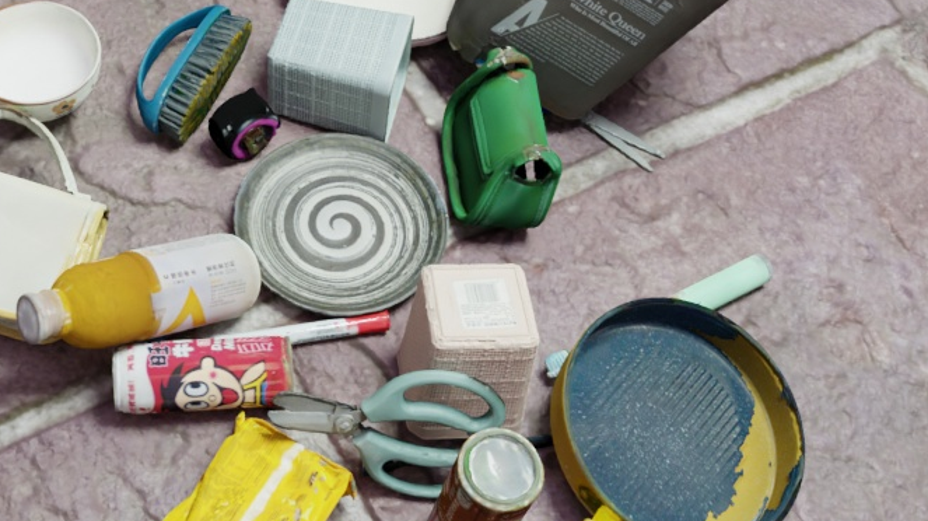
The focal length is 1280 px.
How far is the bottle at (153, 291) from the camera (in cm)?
95.8
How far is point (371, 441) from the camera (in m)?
0.911
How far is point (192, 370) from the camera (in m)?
0.941
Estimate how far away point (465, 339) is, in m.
0.915
